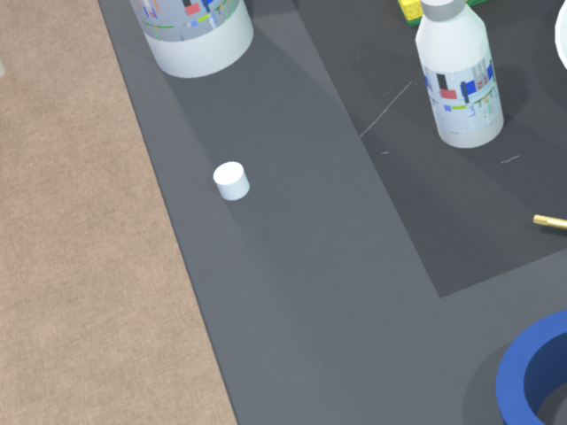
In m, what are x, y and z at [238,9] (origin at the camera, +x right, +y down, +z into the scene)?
(-0.037, -0.168, 1.093)

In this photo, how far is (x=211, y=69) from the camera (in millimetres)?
1101

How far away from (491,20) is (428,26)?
0.168 meters

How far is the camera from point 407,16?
1068mm

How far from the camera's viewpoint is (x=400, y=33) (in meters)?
1.075

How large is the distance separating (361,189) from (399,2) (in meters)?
0.202

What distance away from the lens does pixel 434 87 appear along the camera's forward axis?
3.064ft

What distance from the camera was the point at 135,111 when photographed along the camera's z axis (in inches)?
43.20

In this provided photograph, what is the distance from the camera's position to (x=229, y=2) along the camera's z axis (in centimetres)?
107.8

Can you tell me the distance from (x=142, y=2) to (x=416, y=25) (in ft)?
0.732

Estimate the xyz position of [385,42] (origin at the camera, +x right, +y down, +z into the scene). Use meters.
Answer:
(0.083, -0.138, 1.072)

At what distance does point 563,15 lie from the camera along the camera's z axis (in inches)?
38.42

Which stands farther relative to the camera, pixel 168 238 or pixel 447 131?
pixel 168 238

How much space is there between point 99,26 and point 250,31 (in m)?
1.172

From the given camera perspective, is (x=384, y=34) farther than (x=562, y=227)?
Yes

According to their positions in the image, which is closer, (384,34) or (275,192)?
(275,192)

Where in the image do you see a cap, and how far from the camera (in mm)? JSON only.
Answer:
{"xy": [231, 181], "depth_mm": 983}

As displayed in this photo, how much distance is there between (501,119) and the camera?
96.9 cm
